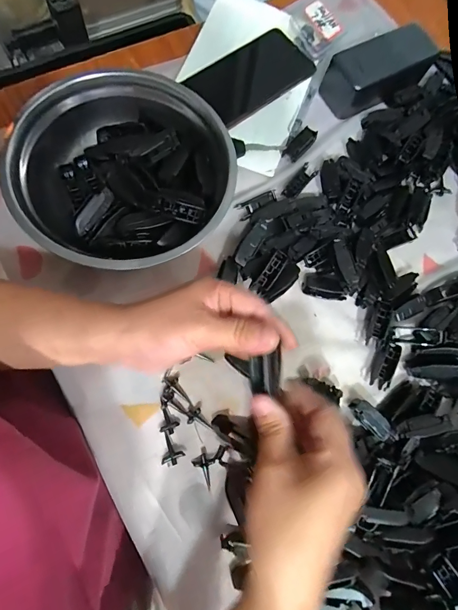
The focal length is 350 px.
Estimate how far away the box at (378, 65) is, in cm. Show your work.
Edges: (321, 97), (432, 40)
True size ≈ 14.8 cm
Size in the image = √((432 - 321)² + (97 - 40)²) = 125 px
Distance from the camera = focal length × true size / size in the image = 350 × 14.8 / 125 = 41.4 cm
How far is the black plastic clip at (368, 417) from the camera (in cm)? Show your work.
Edges: (352, 400), (391, 439)
True size ≈ 5.2 cm
Size in the image = √((391 - 352)² + (439 - 400)²) = 55 px
Distance from the camera = focal length × true size / size in the image = 350 × 5.2 / 55 = 33.1 cm
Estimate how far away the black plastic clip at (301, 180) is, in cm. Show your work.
Edges: (309, 164), (281, 195)
True size ≈ 4.6 cm
Size in the image = √((309 - 281)² + (195 - 164)²) = 42 px
Distance from the camera = focal length × true size / size in the image = 350 × 4.6 / 42 = 38.3 cm
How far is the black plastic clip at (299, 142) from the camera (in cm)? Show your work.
Edges: (317, 131), (290, 160)
True size ≈ 4.5 cm
Size in the image = √((317 - 290)² + (160 - 131)²) = 40 px
Distance from the camera = focal length × true size / size in the image = 350 × 4.5 / 40 = 39.4 cm
